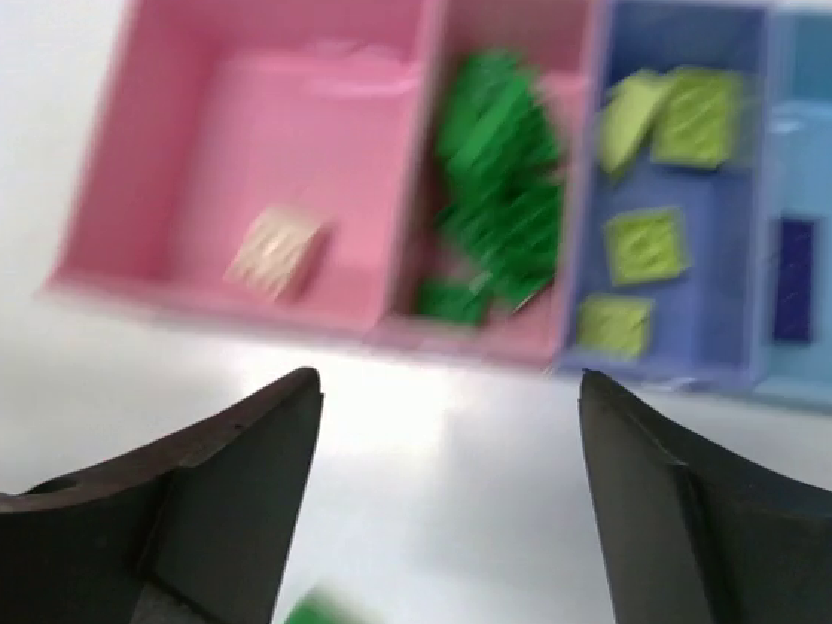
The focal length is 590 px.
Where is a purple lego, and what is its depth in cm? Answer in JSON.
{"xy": [795, 258], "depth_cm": 28.4}
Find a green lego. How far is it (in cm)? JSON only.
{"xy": [697, 127], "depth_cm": 29.1}
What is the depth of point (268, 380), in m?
0.309
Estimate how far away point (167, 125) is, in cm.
30.7
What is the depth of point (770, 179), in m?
0.237
